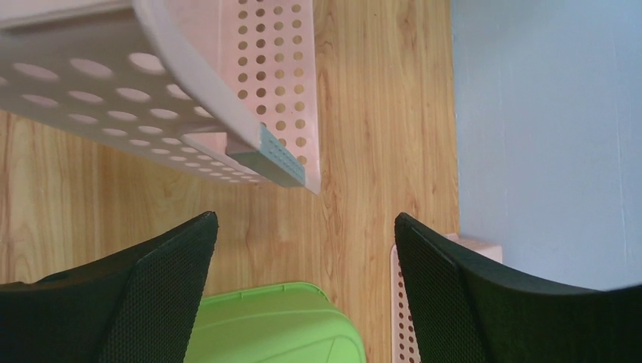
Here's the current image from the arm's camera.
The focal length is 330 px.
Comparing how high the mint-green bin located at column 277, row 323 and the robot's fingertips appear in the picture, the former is lower.
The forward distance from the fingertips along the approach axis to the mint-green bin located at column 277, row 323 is 0.6 centimetres.
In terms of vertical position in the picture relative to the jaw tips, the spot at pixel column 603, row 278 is further down.
